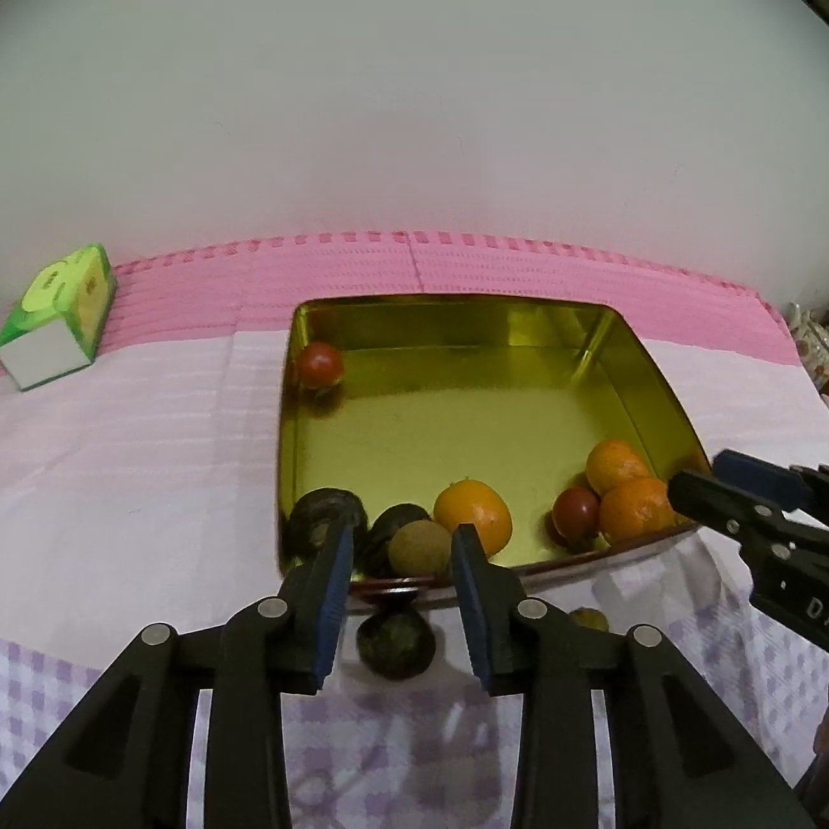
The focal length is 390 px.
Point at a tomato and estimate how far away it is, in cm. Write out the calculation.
Pixel: (321, 366)
Edge pixels: (320, 342), (320, 389)
Span in pixels = 389 − 342 = 47 px
Actual span ≈ 2.9 cm
Distance = focal length × actual span / span in pixels = 390 × 2.9 / 47 = 24.1 cm
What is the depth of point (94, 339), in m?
0.265
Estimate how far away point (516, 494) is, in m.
0.217
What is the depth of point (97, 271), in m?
0.275
